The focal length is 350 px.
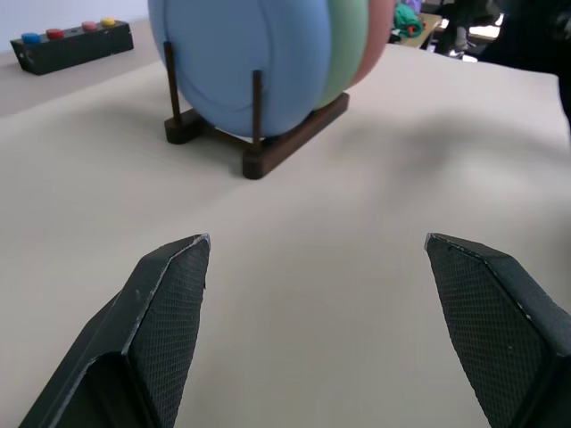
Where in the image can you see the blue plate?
(240, 61)

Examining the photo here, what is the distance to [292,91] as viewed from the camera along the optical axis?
0.915ft

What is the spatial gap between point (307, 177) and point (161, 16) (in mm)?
183

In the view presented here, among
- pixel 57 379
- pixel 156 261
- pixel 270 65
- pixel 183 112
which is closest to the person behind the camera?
pixel 57 379

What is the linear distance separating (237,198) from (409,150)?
0.188 m

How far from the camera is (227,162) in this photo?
321 millimetres

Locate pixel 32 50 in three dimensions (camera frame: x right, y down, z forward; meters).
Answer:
(-0.334, -0.219, 0.458)

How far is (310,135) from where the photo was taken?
0.369 metres

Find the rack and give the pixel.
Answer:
[286, 142]

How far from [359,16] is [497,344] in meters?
0.288

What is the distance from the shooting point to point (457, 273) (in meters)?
0.087

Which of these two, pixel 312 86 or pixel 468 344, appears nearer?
pixel 468 344

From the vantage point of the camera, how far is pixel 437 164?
0.340 m

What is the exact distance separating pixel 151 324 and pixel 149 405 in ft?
0.046

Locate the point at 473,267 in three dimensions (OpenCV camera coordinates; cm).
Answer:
(4.1, 1.1, 7.9)

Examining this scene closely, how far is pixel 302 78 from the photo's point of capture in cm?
27.0

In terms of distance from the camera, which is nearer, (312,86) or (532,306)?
(532,306)

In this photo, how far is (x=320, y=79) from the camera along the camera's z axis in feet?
0.911

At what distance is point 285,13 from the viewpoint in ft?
0.793
